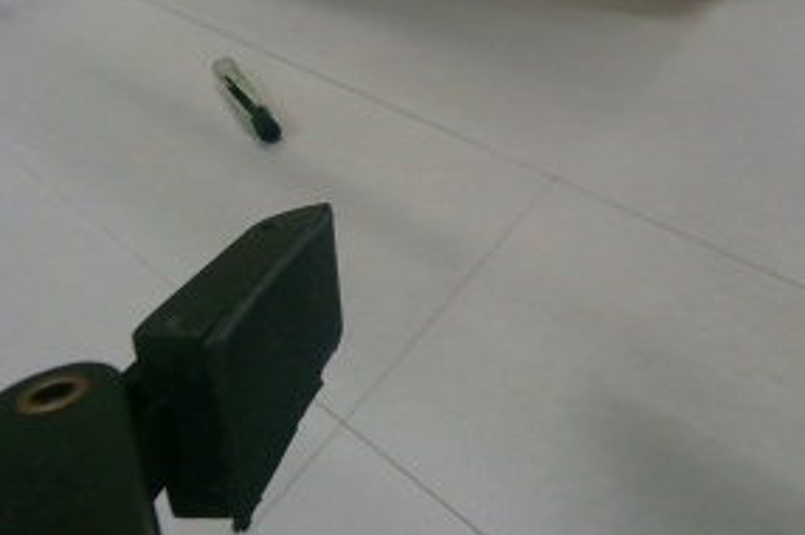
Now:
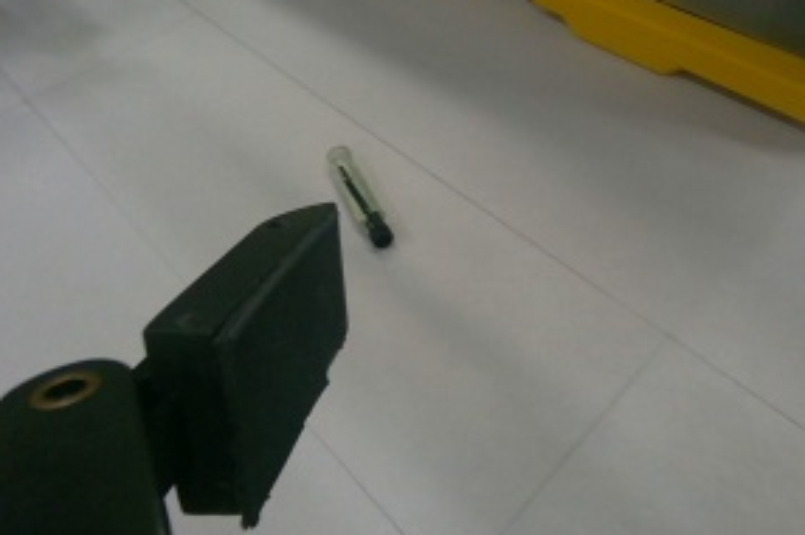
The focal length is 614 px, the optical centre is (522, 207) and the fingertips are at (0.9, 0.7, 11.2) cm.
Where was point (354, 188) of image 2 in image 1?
[239, 91]
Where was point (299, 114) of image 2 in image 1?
[186, 42]
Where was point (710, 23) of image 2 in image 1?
out of view
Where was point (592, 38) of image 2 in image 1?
out of view
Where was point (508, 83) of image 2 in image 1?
out of view
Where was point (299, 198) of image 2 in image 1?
[187, 112]
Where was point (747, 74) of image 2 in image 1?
out of view
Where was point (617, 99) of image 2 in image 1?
out of view
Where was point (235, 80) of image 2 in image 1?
[120, 22]
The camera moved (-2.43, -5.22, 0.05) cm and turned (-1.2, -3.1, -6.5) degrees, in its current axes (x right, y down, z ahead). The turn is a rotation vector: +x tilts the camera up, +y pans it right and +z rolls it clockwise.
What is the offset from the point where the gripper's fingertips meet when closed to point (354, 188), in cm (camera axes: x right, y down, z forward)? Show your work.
Match in image 1: (239, 91)
Lens distortion: small
Without the rotation = (239, 91) rotated by (1.2, 3.1, 6.5) degrees = (292, 51)
Parallax in y = 51 - 188 = -137 px
Pixels from centre = 51 - 207 = -156 px
Depth = (focal length * move down - pixels from centre * move ahead) / parallax = (614 * (-5.22) - (-156) * 0.05) / (-137) = (-3205.08 - (-7.8)) / (-137) = -3197.28 / (-137) = 23.3 cm
Right of the camera = (x - centre x) * depth / focal length = (354 - 522) * 23.3 / 614 = -6.4 cm
Down from the camera = (y - centre y) * depth / focal length = (188 - 207) * 23.3 / 614 = -0.7 cm
Offset = (right, down, depth) - fingertips = (-6.4, -0.7, 23.3) - (0.9, 0.7, 11.2) = (-7.3, -1.4, 12.1) cm
Between the fingers? no
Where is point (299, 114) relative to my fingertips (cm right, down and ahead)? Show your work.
Match in image 1: (186, 42)
Lens distortion: small
Without the rotation = (186, 42) rotated by (1.2, 3.1, 6.5) degrees = (247, -2)
Parallax in y = -2 - 114 = -116 px
Pixels from centre = -2 - 207 = -209 px
Depth = (focal length * move down - pixels from centre * move ahead) / parallax = (614 * (-5.22) - (-209) * 0.05) / (-116) = (-3205.08 - (-10.45)) / (-116) = -3194.63 / (-116) = 27.5 cm
Right of the camera = (x - centre x) * depth / focal length = (299 - 522) * 27.5 / 614 = -10.0 cm
Down from the camera = (y - centre y) * depth / focal length = (114 - 207) * 27.5 / 614 = -4.2 cm
Offset = (right, down, depth) - fingertips = (-10.0, -4.2, 27.5) - (0.9, 0.7, 11.2) = (-10.9, -4.9, 16.3) cm
Between the fingers? no
